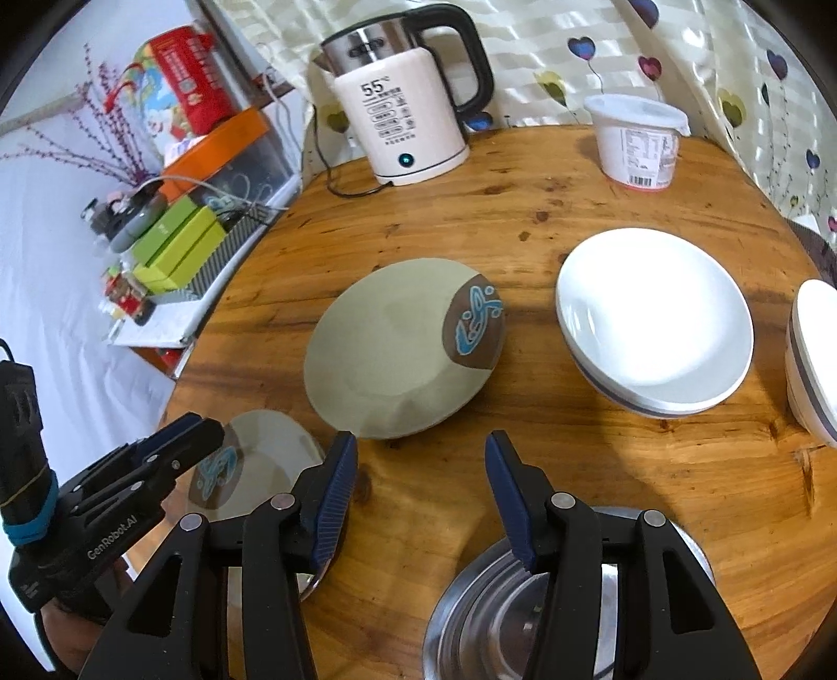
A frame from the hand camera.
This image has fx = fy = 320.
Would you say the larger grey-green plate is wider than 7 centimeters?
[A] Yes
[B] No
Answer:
[A] Yes
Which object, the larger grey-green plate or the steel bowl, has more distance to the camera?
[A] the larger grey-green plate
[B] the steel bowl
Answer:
[A] the larger grey-green plate
